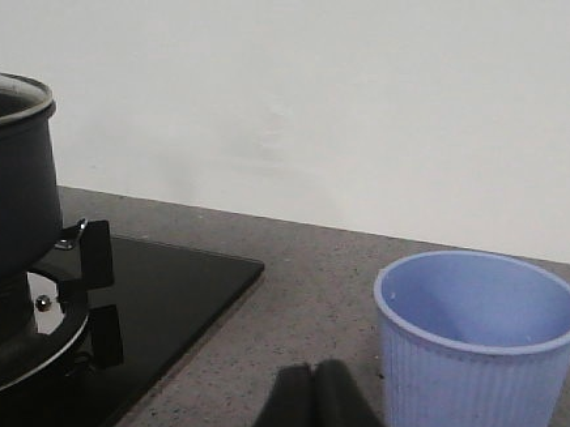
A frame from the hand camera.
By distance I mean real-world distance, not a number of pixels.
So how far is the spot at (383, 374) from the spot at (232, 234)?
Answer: ~327 millimeters
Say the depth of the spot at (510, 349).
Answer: ~216 millimeters
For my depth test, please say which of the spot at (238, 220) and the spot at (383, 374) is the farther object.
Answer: The spot at (238, 220)
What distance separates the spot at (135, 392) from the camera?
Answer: ~358 millimeters
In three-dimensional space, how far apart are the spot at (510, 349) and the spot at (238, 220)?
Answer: ~408 millimeters
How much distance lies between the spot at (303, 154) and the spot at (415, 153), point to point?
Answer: ~101 millimeters
